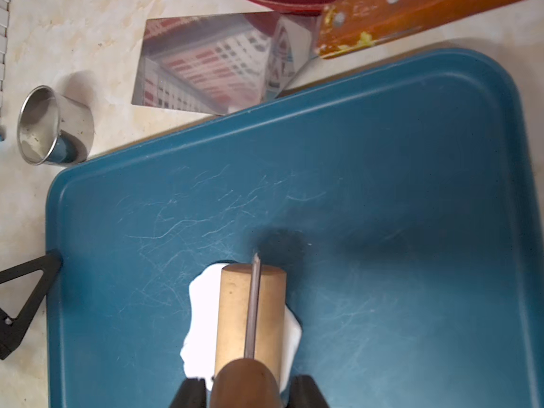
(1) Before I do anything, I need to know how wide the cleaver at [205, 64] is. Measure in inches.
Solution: 2.6 in
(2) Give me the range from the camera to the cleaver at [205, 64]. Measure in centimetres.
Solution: 22.7 cm
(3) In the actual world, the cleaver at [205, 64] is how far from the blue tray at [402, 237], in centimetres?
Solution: 16.8 cm
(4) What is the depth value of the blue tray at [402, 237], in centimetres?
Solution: 16.4 cm
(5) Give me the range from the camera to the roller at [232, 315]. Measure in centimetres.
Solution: 16.0 cm
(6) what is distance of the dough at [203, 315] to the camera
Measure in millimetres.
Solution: 208 mm
